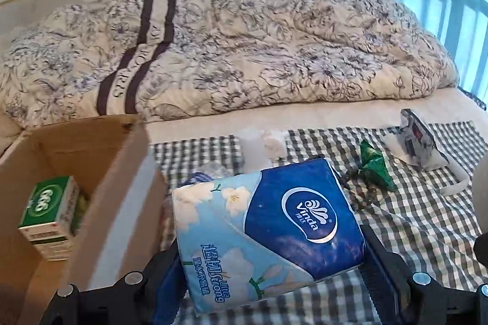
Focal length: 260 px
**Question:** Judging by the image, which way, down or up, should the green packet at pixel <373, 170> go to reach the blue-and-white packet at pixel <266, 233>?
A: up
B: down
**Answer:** B: down

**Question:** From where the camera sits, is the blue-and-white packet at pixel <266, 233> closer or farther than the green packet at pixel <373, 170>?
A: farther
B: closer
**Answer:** B: closer

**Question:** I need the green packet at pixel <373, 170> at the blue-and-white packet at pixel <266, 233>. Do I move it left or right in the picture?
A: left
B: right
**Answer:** A: left

